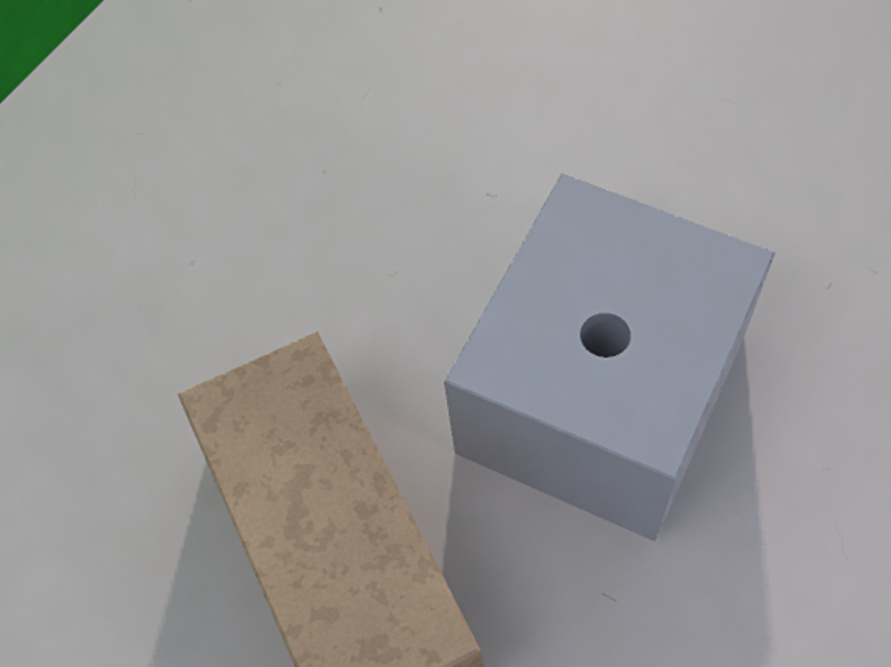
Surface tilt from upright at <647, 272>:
90°
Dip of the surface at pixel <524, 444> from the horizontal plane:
90°
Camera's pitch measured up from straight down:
29°
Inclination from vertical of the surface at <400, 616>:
90°
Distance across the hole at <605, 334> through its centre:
1.2 centimetres
